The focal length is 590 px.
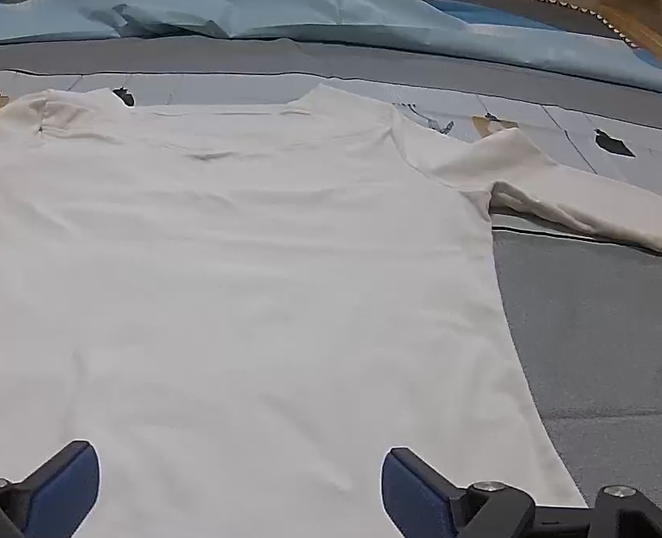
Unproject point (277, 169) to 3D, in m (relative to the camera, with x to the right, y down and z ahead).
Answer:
(-0.047, -0.090, 0.525)

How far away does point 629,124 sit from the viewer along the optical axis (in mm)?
796

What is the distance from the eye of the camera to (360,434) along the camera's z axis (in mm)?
305

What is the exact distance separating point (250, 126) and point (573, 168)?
14.02 inches

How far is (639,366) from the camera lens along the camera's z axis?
380 millimetres

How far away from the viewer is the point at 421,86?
752mm

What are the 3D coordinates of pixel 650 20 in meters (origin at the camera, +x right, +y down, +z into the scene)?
(0.913, -0.700, 1.374)

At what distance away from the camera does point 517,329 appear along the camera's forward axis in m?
0.392

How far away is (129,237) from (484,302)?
26.0 centimetres

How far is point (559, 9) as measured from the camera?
1378 millimetres

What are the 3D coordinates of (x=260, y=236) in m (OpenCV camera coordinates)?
(-0.052, -0.024, 0.434)

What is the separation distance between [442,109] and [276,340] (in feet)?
1.487

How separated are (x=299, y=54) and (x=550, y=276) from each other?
520 mm

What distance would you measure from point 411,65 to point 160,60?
13.98 inches

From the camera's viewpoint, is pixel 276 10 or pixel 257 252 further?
pixel 276 10

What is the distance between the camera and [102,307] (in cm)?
35.2

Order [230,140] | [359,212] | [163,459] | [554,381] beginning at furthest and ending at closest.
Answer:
1. [230,140]
2. [359,212]
3. [554,381]
4. [163,459]

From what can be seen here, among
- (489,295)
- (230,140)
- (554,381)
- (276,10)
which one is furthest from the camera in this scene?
(276,10)

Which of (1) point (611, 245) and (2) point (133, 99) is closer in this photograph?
(1) point (611, 245)

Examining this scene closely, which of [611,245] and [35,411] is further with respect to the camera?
[611,245]

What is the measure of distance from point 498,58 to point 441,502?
3.056ft

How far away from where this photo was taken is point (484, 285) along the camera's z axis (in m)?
0.424

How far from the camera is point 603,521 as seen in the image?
0.262 feet
